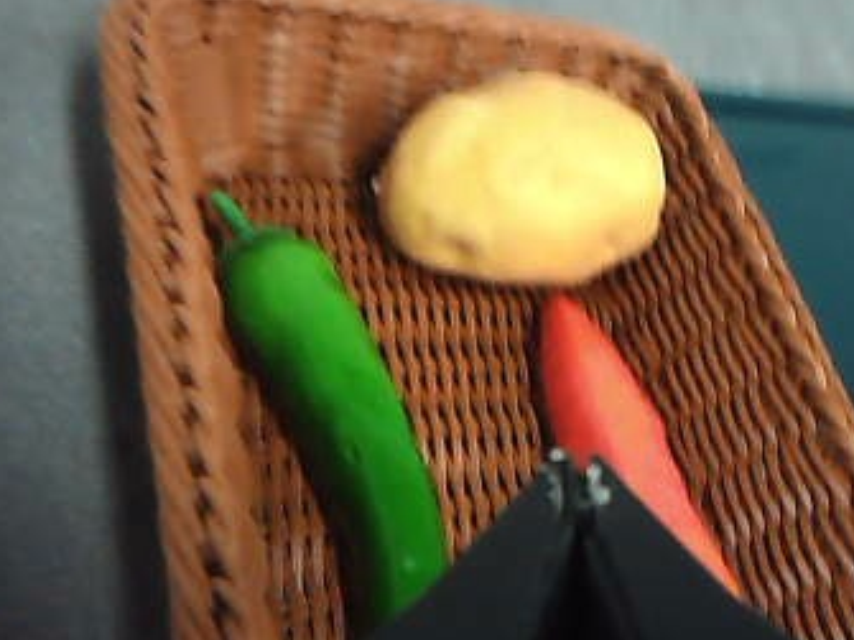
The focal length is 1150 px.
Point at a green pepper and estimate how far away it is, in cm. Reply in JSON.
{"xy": [332, 391], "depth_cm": 28.7}
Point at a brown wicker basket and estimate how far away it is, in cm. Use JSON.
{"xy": [164, 312], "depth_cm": 25.4}
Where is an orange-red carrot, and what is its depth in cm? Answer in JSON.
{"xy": [615, 421], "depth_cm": 32.6}
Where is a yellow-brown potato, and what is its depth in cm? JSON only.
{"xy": [521, 177], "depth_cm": 32.9}
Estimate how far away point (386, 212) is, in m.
0.339
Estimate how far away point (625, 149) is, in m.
0.353
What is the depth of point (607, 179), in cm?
34.4
